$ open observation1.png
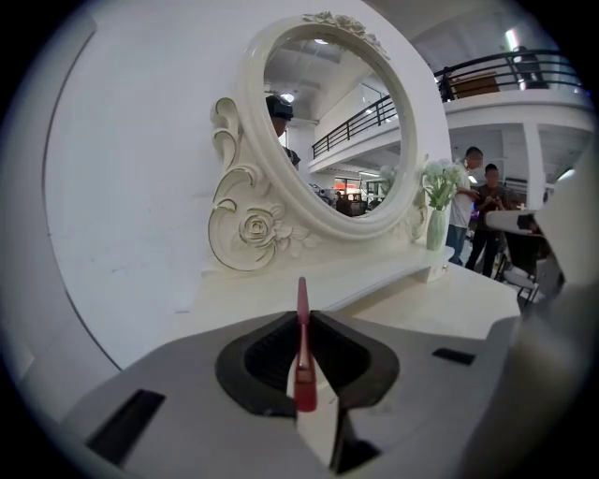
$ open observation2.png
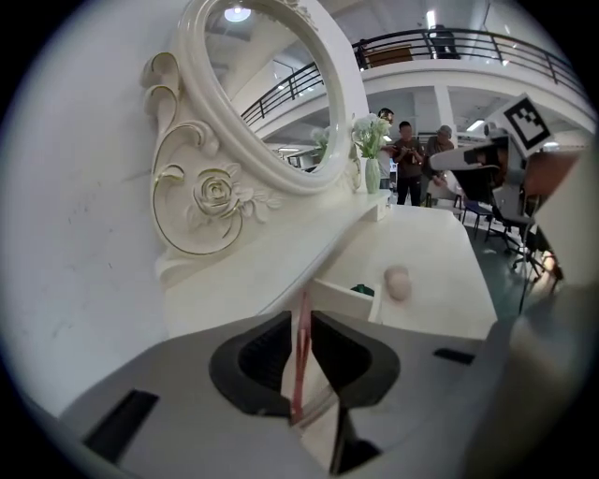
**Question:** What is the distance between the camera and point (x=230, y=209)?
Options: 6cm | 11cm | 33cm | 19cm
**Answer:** 19cm

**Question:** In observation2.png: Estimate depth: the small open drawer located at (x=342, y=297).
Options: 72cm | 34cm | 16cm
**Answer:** 16cm

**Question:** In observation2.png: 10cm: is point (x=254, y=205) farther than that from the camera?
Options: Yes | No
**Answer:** Yes

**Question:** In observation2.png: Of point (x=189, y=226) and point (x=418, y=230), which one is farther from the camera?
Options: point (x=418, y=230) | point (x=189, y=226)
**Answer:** point (x=418, y=230)

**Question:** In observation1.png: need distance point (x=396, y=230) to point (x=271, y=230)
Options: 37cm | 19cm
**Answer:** 37cm

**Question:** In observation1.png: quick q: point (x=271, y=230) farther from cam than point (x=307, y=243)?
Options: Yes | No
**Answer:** No

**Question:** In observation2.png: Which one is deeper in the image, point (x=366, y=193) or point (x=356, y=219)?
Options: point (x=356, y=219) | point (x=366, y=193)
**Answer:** point (x=366, y=193)

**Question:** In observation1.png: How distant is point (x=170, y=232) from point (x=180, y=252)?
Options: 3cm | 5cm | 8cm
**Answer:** 5cm

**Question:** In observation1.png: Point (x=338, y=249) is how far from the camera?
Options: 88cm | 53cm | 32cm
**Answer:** 32cm

